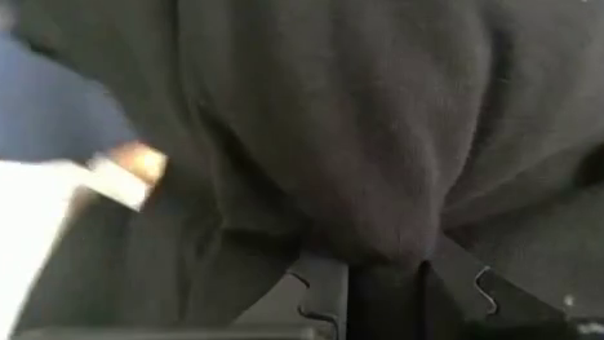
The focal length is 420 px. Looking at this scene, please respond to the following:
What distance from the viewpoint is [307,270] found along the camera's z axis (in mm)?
74

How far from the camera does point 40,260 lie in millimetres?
200

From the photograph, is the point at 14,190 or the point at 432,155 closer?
the point at 432,155

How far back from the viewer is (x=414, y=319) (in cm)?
8.1

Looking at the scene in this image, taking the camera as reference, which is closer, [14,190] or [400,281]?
[400,281]

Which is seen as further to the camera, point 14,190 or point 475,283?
point 14,190

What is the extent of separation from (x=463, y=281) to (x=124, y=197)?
0.181m

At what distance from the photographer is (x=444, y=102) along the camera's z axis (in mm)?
81

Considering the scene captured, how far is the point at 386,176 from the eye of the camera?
7.9 centimetres

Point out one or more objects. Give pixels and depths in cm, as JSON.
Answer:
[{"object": "black garment", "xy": [383, 232], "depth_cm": 7.8}]

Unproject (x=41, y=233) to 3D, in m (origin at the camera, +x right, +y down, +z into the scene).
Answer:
(-0.119, 0.029, 0.202)

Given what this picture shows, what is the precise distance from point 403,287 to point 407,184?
20 mm

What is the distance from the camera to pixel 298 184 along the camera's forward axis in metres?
0.082

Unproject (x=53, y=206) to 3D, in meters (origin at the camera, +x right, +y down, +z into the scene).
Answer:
(-0.118, 0.017, 0.209)

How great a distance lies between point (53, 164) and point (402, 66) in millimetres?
204

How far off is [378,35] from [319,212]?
3.6cm

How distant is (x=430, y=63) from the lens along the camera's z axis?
0.080 metres

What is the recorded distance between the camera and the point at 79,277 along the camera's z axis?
19.1 cm
